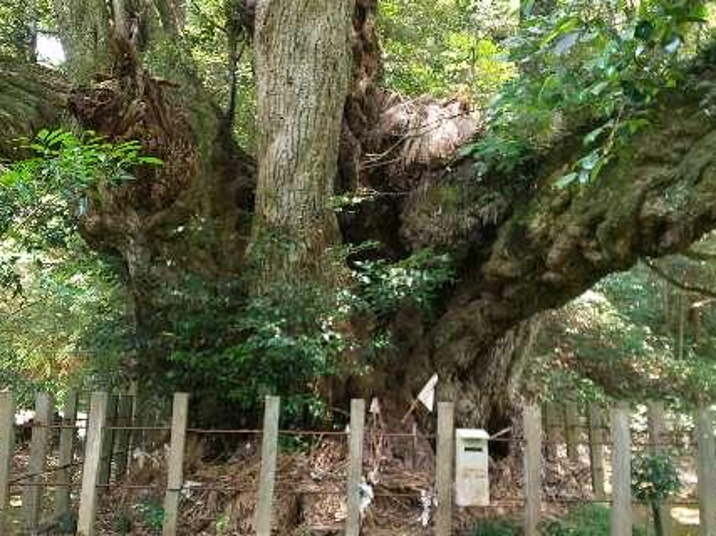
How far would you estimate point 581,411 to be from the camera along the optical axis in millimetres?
7632

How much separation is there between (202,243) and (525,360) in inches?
140

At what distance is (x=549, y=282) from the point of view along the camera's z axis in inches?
217

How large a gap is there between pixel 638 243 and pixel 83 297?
6.25 metres

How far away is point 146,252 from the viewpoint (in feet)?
17.8

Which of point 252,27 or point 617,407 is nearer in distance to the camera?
point 617,407

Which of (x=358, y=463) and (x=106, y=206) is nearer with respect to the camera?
(x=358, y=463)

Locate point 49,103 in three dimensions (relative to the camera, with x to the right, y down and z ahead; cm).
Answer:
(-250, -134, 567)

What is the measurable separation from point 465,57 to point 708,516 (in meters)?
4.72

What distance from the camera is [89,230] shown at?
544cm

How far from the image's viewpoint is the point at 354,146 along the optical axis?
6.23 m

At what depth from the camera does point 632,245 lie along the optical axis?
489 centimetres

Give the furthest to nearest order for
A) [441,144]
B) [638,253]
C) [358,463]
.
[441,144]
[638,253]
[358,463]

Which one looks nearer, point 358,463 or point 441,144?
point 358,463

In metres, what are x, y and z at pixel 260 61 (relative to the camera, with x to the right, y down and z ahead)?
(-0.77, -1.64, 5.68)

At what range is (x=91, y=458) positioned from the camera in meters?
4.18

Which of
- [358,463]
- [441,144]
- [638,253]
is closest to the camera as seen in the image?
[358,463]

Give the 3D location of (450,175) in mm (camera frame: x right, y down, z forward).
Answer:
(743, -757, 5956)

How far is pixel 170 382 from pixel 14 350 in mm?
5179

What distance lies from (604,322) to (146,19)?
7.20 m

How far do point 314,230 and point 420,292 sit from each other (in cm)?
91

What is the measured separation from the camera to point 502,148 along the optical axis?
520 centimetres

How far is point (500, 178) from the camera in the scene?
5.72m
